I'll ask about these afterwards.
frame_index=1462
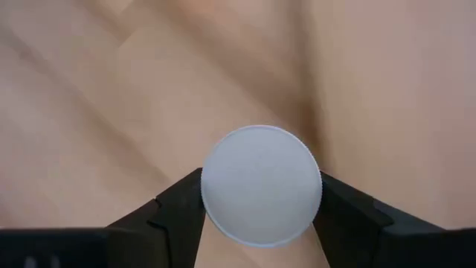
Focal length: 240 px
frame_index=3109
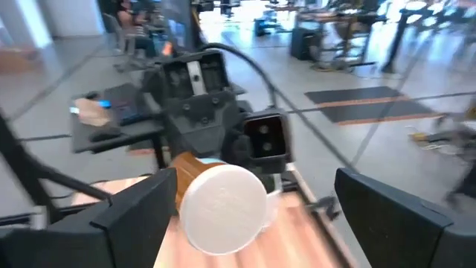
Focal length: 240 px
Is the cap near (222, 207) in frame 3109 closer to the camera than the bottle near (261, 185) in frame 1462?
no
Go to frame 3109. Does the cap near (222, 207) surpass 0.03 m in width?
yes
